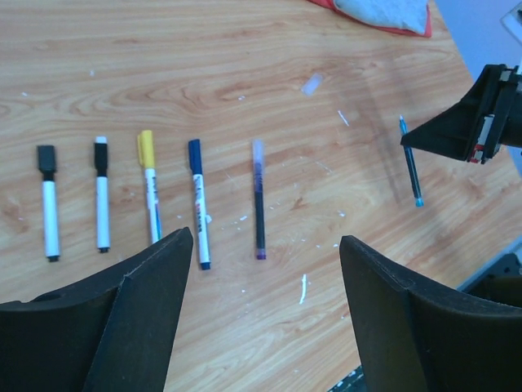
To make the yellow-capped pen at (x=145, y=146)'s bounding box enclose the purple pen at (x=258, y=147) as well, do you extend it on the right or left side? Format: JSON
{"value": "right"}
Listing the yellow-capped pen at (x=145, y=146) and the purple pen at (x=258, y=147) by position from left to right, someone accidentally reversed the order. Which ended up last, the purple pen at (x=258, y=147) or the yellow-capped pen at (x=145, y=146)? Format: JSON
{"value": "the yellow-capped pen"}
